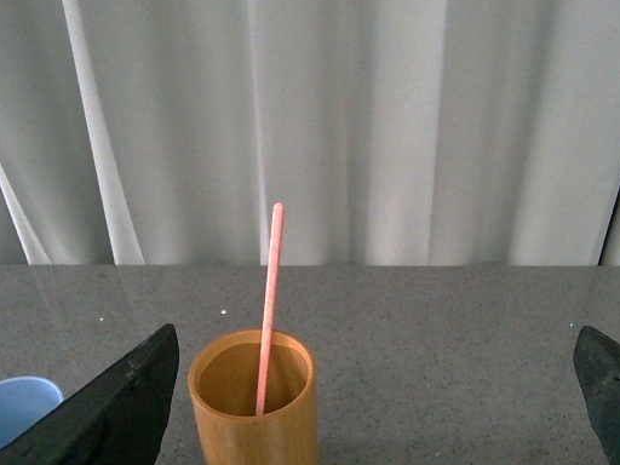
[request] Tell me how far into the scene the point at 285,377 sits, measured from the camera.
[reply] 34.7 centimeters
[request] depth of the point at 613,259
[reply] 62.2 centimeters
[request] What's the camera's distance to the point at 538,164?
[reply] 56.5 centimeters
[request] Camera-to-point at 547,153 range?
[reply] 55.3 centimeters
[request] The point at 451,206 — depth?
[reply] 59.0 centimeters
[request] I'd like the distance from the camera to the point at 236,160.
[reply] 61.6 centimeters
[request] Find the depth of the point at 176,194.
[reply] 61.6 centimeters
